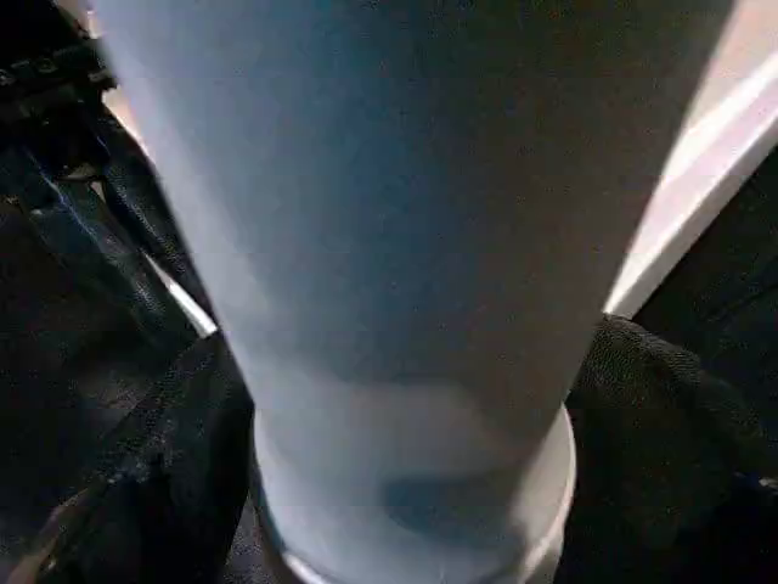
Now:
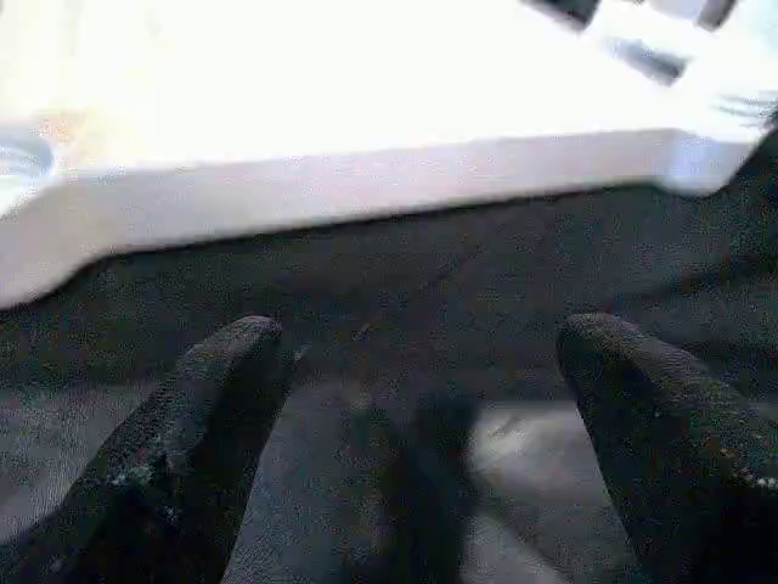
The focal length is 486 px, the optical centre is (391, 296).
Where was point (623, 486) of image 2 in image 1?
on the gripper
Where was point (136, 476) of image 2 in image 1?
on the gripper
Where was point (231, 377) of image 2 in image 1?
on the gripper
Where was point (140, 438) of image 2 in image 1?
on the gripper
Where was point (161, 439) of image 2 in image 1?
on the gripper
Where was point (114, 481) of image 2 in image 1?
on the gripper
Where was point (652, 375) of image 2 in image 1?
on the gripper
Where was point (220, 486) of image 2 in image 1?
on the gripper
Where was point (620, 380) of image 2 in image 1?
on the gripper
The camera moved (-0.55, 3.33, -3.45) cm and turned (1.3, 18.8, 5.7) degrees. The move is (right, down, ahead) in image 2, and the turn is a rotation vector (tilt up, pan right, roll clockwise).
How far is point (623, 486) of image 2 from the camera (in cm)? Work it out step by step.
Match in image 1: it moves with the camera, so can't triangulate
Estimated depth ~ 8.3 cm
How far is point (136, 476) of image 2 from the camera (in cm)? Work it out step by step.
Match in image 1: it moves with the camera, so can't triangulate
Estimated depth ~ 5.9 cm
